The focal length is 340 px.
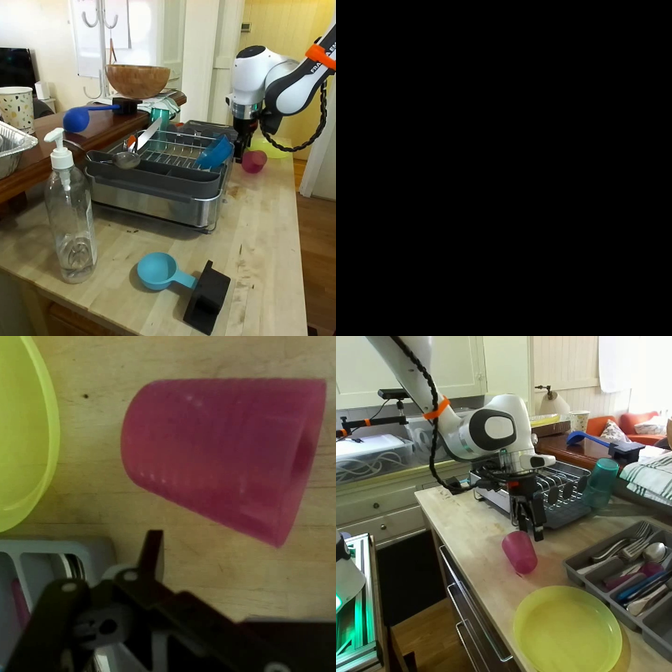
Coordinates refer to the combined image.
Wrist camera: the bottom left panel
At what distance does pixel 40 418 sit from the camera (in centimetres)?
24.6

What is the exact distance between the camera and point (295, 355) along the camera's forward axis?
172mm

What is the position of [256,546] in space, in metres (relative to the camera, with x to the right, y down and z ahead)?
(0.056, 0.027, 0.213)

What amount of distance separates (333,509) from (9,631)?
0.892 ft

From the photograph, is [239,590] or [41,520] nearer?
[239,590]

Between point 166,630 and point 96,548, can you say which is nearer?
point 166,630

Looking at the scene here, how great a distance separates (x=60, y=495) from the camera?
0.264 metres

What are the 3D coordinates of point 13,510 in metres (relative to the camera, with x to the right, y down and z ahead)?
(-0.119, 0.005, 0.273)

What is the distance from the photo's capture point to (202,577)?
9.31 inches

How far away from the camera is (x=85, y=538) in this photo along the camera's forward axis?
0.812ft

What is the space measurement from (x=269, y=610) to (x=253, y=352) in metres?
0.159

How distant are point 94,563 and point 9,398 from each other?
5.31 inches

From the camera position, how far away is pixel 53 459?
0.780 feet

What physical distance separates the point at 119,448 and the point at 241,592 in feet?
0.414

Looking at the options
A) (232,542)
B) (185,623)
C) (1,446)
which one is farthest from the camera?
(1,446)

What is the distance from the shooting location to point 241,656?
7.2 cm

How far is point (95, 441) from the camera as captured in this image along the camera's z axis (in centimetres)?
23.6

